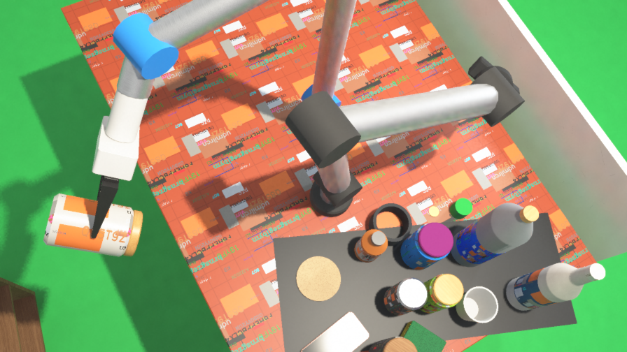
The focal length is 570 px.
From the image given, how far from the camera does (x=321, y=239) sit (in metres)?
1.31

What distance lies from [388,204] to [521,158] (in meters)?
0.40

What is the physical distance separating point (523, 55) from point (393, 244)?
22.78 inches

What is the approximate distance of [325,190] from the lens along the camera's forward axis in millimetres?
1230

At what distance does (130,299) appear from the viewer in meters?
2.00

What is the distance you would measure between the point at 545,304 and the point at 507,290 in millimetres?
119

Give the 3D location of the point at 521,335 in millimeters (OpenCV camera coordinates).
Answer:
(779, 599, 2132)

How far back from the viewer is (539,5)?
2.67m

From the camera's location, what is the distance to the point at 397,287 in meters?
1.18

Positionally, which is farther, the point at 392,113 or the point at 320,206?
the point at 320,206

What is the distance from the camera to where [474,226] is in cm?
121.9

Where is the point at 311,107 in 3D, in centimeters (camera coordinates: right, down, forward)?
(-0.3, -9.6, 79.3)

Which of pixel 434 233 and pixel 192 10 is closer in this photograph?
pixel 192 10

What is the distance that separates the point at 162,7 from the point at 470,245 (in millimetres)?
965

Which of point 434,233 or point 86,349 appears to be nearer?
point 434,233

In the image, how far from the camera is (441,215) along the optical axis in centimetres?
137.0

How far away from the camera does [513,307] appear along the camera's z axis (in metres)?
1.31
